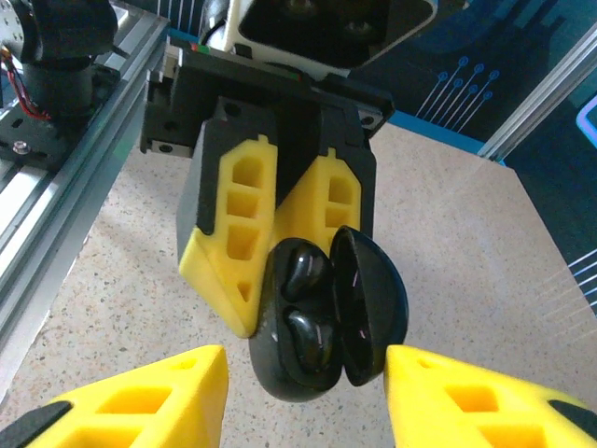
- Figure out the distance from the fingertips to the small black earbud at (313, 331). In centimetres, please. Leave out the unit.
= 0.9
